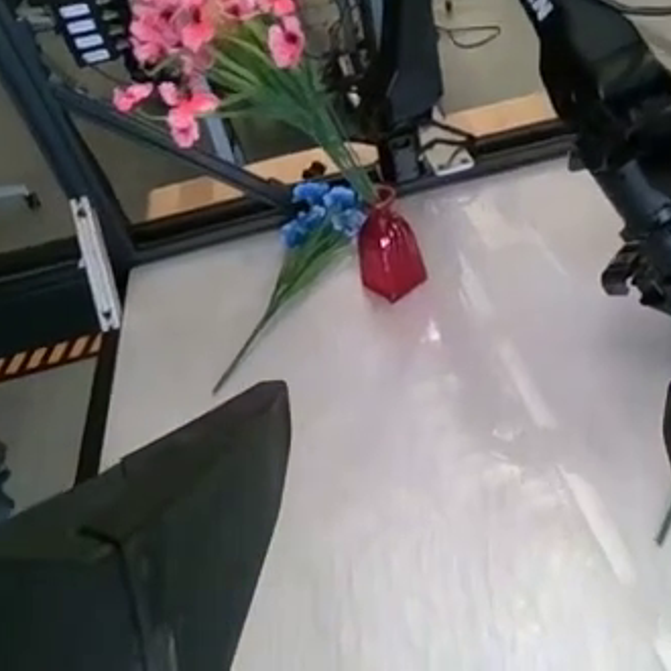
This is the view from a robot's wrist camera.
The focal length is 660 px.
Rotate this image 180 degrees: would the pink bloom at <283, 33> then appear higher than the red vase at <391, 263>?
No
If the camera were pointing due north, would the pink bloom at <283, 33> be east or west of the red vase at <391, 263>?
West
If this photo were flipped top-to-bottom, would the pink bloom at <283, 33> appear to the left or right of the red vase at <391, 263>?
Left
For a loop over y counting up from 0 in top-left-origin pixel coordinates, which is reached first, the red vase at <391, 263> or the pink bloom at <283, 33>?
The pink bloom
